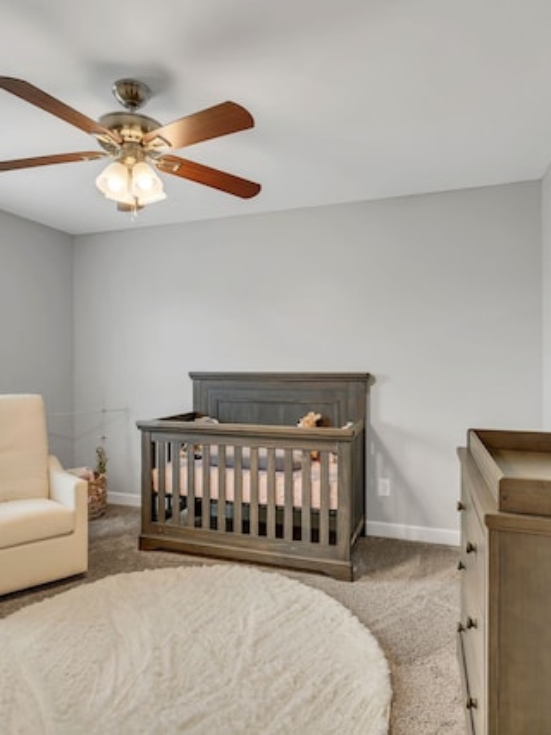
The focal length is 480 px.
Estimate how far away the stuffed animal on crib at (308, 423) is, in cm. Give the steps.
Opposite edges: (315, 411), (311, 460)
True size ≈ 34.1 cm
Apparent size = √((315 - 311)² + (460 - 411)²) = 49 px
Distance = focal length · true size / apparent size = 480 · 34.1 / 49 = 334.0 cm
